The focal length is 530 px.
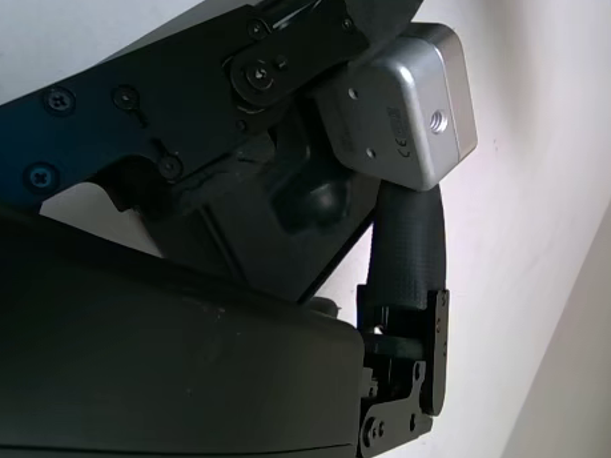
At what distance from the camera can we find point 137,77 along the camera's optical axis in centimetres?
7.8

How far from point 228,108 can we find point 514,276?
0.492 meters

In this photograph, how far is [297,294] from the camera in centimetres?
17.7

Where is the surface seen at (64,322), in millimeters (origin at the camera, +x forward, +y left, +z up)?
(56, 25, -10)

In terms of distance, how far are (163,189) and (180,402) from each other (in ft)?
0.110

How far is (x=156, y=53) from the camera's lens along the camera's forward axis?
0.260 feet

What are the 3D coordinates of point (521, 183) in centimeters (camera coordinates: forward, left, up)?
(47.2, -19.8, 4.2)

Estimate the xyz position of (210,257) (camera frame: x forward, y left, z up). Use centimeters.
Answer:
(15.3, 2.7, -0.8)

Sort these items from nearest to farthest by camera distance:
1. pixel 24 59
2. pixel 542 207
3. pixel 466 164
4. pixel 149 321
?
1. pixel 149 321
2. pixel 24 59
3. pixel 466 164
4. pixel 542 207

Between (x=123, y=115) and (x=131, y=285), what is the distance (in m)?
0.029

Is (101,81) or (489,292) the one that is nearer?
(101,81)

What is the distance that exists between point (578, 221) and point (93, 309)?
2.477 feet

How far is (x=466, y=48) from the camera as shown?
0.326 metres

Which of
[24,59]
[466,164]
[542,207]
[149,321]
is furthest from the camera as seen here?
[542,207]

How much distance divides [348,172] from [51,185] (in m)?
0.122

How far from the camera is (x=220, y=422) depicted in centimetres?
7.3

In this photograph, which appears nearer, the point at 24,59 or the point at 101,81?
the point at 101,81

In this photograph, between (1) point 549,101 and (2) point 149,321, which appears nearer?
(2) point 149,321

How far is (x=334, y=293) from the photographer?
274mm

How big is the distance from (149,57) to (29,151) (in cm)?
2.2

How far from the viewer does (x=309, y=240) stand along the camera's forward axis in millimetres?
176

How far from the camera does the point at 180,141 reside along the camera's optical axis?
0.083m

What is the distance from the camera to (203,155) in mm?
86
